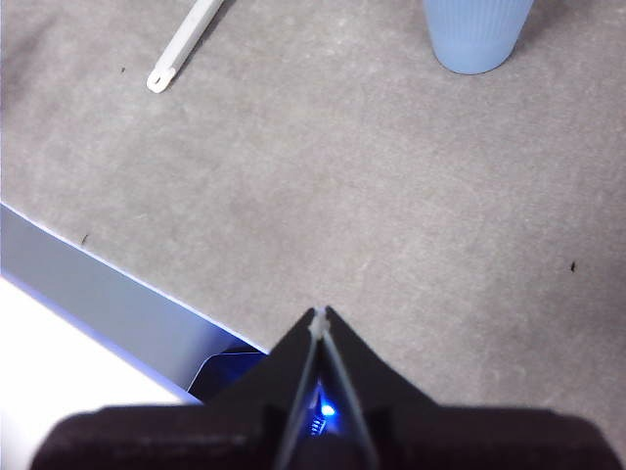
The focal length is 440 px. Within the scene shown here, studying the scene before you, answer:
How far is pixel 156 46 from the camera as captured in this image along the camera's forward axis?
40.0 centimetres

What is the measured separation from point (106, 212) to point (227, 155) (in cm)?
11.1

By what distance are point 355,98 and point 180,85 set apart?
0.511ft

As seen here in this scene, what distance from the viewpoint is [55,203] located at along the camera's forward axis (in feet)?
1.233

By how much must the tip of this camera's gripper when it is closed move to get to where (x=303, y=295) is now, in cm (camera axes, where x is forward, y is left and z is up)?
(16.5, 1.1, -1.6)

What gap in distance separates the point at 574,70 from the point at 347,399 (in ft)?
0.992

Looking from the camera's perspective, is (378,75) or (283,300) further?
(378,75)

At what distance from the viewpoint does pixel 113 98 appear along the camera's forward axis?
0.394 metres

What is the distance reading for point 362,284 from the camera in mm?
291

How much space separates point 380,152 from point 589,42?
0.157 m

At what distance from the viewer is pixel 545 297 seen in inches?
10.30

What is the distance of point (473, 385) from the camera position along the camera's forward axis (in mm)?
257

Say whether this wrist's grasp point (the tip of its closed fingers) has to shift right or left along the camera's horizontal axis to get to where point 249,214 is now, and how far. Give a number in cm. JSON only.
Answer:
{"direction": "left", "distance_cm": 5.3}

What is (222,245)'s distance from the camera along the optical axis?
12.79 inches

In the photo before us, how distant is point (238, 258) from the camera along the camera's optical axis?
0.319 meters

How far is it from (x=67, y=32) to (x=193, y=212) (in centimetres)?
25.5

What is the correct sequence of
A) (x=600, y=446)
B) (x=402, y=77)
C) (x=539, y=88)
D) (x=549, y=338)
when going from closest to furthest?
(x=600, y=446)
(x=549, y=338)
(x=539, y=88)
(x=402, y=77)

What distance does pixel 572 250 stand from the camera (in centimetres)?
26.5

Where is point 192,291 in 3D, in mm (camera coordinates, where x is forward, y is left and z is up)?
(320, 93, -42)

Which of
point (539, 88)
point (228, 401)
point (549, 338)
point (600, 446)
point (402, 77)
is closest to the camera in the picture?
point (600, 446)

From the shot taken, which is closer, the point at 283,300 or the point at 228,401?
the point at 228,401

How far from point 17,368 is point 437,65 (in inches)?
15.46

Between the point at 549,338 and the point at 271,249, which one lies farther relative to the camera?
the point at 271,249

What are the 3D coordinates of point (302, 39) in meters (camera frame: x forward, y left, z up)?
(0.361, 0.015, 0.158)

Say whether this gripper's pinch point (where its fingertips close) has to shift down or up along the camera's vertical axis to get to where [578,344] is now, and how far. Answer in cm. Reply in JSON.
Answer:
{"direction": "down", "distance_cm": 3.7}

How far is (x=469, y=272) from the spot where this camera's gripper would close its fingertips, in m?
0.170

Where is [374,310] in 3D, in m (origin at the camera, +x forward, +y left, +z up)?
(0.284, -0.034, -0.050)
